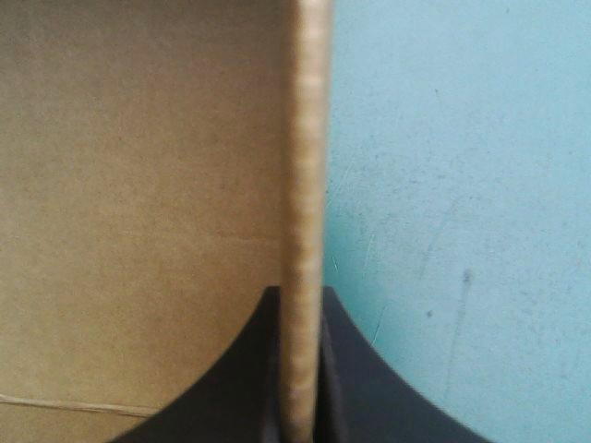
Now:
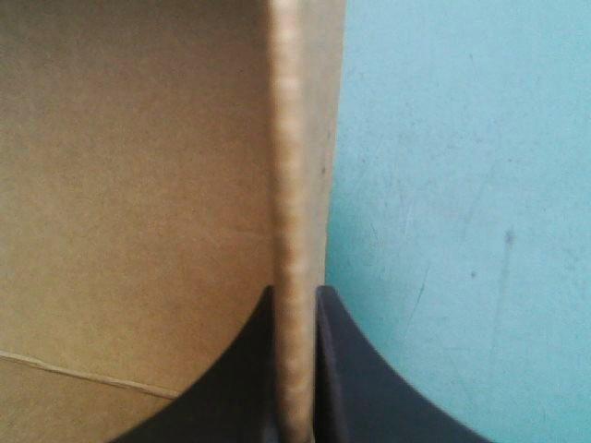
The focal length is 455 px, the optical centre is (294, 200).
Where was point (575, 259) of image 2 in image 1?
[533, 302]
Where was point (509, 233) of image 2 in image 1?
[467, 272]
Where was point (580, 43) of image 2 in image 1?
[547, 82]
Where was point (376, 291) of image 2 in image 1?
hidden
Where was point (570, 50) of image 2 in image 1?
[536, 88]
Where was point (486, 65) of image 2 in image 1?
[451, 100]
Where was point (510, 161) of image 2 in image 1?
[471, 198]
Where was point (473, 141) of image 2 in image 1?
[435, 177]
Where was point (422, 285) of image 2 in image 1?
[377, 322]
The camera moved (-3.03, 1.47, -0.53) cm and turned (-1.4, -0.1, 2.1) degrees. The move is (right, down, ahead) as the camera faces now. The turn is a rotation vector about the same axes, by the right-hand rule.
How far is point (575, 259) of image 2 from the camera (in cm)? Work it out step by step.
Match in image 1: (533, 302)
Lens distortion: small
Corrected for the turn = (533, 302) rotated by (1.4, 0.1, -2.1) degrees = (536, 282)
Parallax in x = 536 − 575 = -39 px
Pixels from centre = 536 − 294 = 242 px
Depth = (focal length × move right − pixels from centre × move ahead) / parallax = (455 × (-3.03) − 242 × (-0.53)) / (-39) = (-1378.65 − (-128.26)) / (-39) = -1250.39 / (-39) = 32.1 cm
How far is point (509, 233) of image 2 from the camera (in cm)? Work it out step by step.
Match in image 1: (467, 272)
Lens distortion: small
Corrected for the turn = (467, 272) rotated by (1.4, 0.1, -2.1) degrees = (470, 254)
Parallax in x = 470 − 509 = -39 px
Pixels from centre = 470 − 294 = 176 px
Depth = (focal length × move right − pixels from centre × move ahead) / parallax = (455 × (-3.03) − 176 × (-0.53)) / (-39) = (-1378.65 − (-93.28)) / (-39) = -1285.37 / (-39) = 33.0 cm
